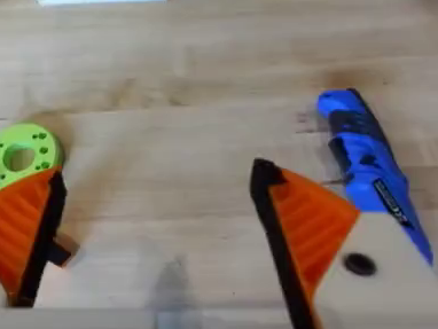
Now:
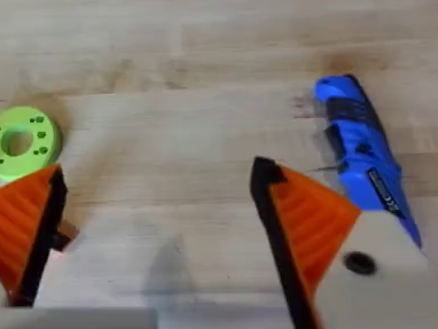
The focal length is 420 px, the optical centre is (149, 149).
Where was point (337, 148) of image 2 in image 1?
[342, 161]
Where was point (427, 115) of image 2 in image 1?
[431, 128]
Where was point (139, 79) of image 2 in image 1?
[142, 97]
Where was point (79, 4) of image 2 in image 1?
[84, 26]
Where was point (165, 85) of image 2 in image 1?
[168, 102]
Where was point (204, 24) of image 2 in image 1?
[206, 44]
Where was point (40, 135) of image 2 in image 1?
[42, 151]
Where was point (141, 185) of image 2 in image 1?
[144, 200]
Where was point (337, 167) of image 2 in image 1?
[343, 180]
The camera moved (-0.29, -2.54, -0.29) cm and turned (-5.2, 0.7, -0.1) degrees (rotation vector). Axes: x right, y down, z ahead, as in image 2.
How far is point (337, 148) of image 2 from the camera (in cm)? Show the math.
In image 1: (342, 161)
Lens distortion: small
Without the rotation = (342, 161) rotated by (5.2, -0.7, 0.1) degrees = (336, 123)
Parallax in y = 123 - 148 = -25 px
Pixels from centre = 123 - 149 = -26 px
Depth = (focal length · move down - pixels from centre · move ahead) / parallax = (420 · (-2.54) - (-26) · (-0.29)) / (-25) = (-1066.8 - 7.54) / (-25) = -1074.34 / (-25) = 43.0 cm
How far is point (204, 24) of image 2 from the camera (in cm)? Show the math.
In image 1: (206, 44)
Lens distortion: small
Without the rotation = (206, 44) rotated by (5.2, -0.7, 0.1) degrees = (202, 3)
Parallax in y = 3 - 24 = -21 px
Pixels from centre = 3 - 149 = -146 px
Depth = (focal length · move down - pixels from centre · move ahead) / parallax = (420 · (-2.54) - (-146) · (-0.29)) / (-21) = (-1066.8 - 42.34) / (-21) = -1109.14 / (-21) = 52.8 cm
